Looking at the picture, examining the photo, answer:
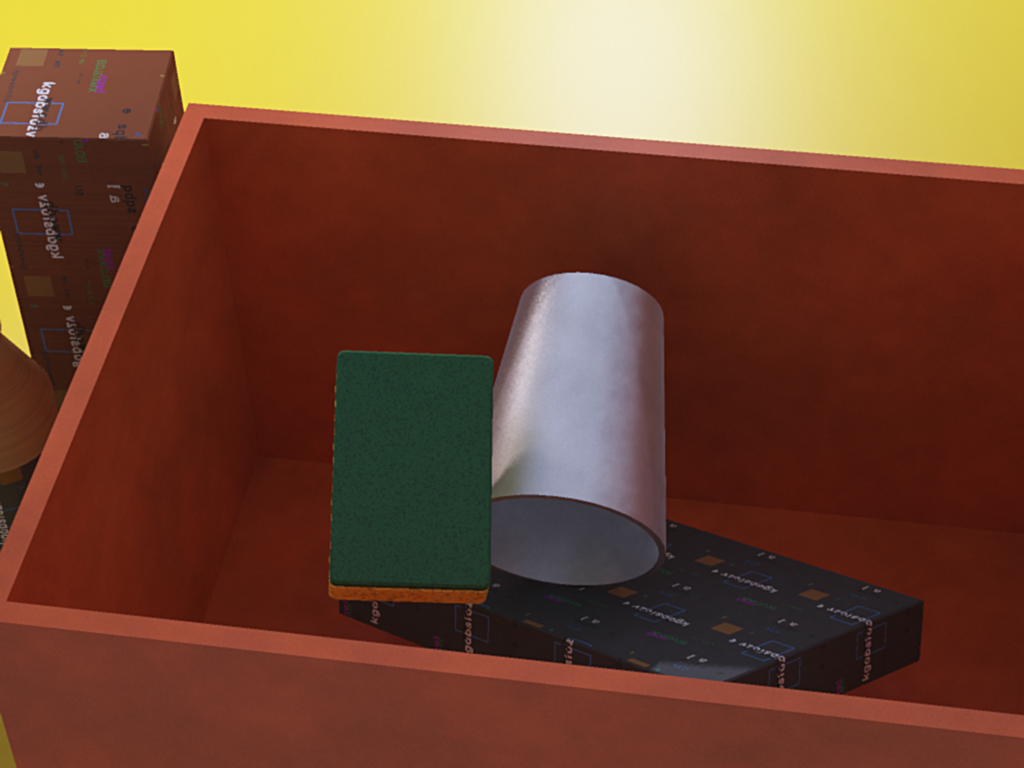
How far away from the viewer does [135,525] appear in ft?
3.56

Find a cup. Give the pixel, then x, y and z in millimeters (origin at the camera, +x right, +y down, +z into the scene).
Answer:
(580, 436), at (28, 21, 1032)

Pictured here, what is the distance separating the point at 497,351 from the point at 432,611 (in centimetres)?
15.9

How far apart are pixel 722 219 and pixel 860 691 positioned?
22.6cm

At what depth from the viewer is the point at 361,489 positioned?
99.8 cm

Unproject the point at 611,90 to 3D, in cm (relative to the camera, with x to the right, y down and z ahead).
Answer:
(5.8, -17.0, 148.2)

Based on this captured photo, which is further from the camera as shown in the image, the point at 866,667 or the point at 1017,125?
the point at 1017,125

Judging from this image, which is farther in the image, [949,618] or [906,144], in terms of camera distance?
[906,144]

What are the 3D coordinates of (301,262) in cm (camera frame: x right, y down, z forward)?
(-9.7, -5.6, 118.1)

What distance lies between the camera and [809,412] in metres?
1.19

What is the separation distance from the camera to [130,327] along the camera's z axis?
105.2 centimetres

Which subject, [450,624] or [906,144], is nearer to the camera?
[450,624]

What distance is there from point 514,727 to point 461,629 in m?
0.16

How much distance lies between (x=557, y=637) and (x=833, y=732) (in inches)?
7.00

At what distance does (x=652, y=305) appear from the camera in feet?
3.56

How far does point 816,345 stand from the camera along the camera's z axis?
1.16 metres

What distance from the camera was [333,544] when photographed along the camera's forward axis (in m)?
0.99

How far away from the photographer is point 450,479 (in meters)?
1.00
